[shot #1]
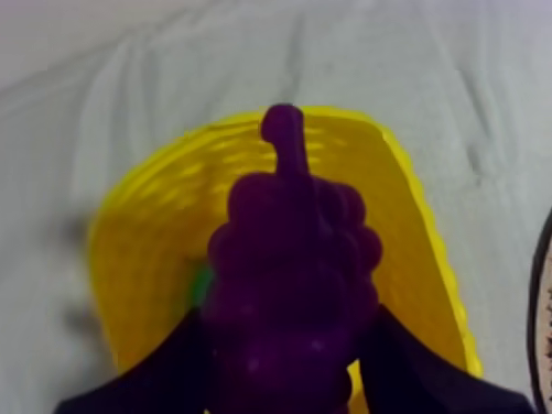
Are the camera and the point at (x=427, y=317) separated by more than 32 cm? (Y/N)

N

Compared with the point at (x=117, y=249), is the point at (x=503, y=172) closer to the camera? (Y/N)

N

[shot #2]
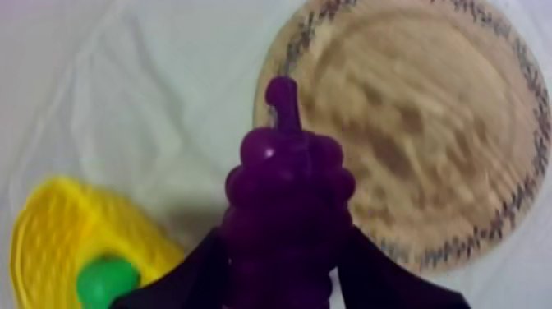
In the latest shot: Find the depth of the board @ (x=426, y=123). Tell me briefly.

Roughly 28.8 cm.

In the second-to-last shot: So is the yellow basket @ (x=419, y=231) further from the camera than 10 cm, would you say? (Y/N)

Y

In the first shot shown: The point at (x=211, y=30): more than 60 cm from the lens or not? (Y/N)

N

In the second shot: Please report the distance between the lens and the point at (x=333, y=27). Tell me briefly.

About 30.5 cm.

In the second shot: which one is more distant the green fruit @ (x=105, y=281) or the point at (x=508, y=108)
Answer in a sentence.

It's the green fruit @ (x=105, y=281).

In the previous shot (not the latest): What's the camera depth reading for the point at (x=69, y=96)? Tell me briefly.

38.7 cm, roughly.

